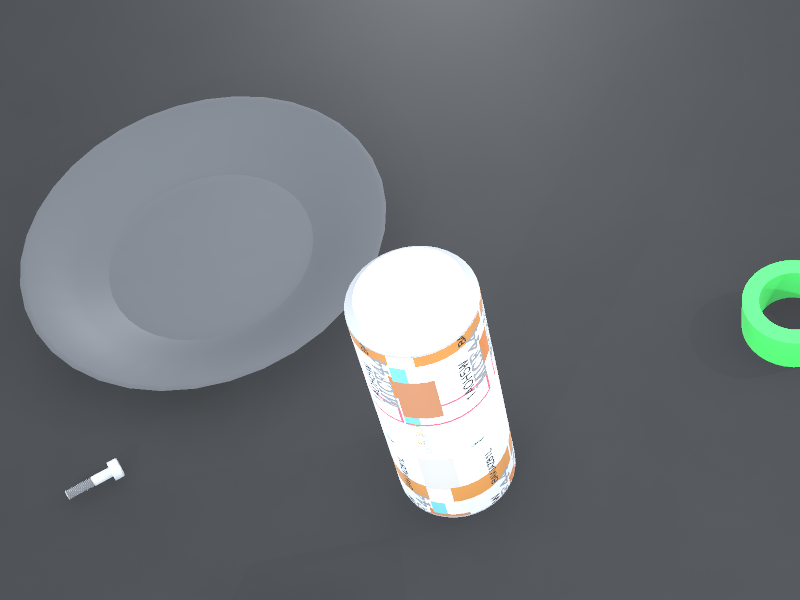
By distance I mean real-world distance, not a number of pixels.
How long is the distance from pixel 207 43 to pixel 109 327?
0.21 meters

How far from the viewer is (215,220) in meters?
0.78

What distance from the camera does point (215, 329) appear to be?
738 mm

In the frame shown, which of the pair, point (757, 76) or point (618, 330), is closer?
point (618, 330)

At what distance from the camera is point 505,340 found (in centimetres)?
70.9

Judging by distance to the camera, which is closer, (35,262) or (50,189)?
(35,262)

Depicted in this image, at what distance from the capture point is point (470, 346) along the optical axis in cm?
56.5

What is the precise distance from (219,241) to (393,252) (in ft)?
0.71

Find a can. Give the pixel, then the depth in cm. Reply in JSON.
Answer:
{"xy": [433, 378], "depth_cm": 56.5}

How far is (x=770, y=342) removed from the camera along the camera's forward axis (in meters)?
0.66

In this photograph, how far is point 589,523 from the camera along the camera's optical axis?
0.64m

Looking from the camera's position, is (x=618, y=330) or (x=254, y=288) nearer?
(x=618, y=330)

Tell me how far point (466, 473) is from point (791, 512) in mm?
140

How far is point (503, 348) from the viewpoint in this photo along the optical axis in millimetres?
706

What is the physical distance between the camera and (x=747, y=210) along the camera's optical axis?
73.1cm

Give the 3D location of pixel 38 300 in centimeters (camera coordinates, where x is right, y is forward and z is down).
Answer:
(-18.3, 74.9, 0.0)

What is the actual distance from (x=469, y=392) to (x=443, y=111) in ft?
0.87

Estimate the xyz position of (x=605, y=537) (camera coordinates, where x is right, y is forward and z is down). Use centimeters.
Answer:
(8.9, 63.8, 10.3)
